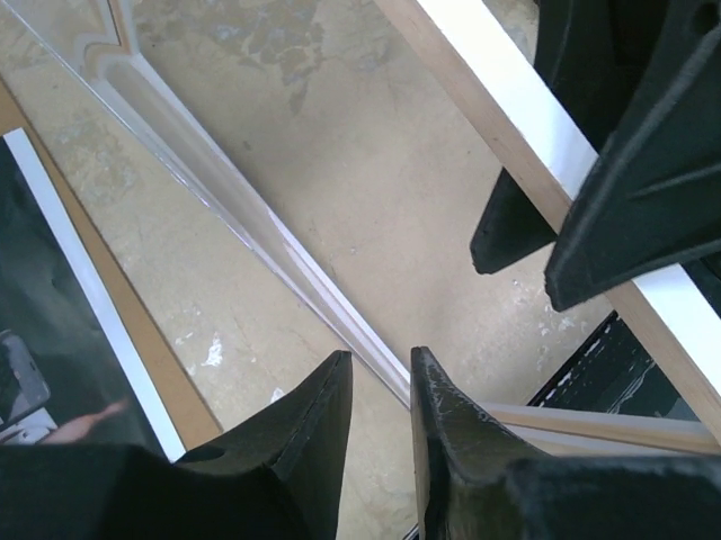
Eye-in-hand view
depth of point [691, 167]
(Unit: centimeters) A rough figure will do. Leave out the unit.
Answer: 13
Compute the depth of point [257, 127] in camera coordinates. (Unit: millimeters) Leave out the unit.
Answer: 460
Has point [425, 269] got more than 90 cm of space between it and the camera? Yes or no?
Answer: no
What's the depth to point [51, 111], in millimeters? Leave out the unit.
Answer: 443
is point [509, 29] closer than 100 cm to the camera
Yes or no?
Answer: yes
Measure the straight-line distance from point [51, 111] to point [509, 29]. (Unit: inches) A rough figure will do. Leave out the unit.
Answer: 17
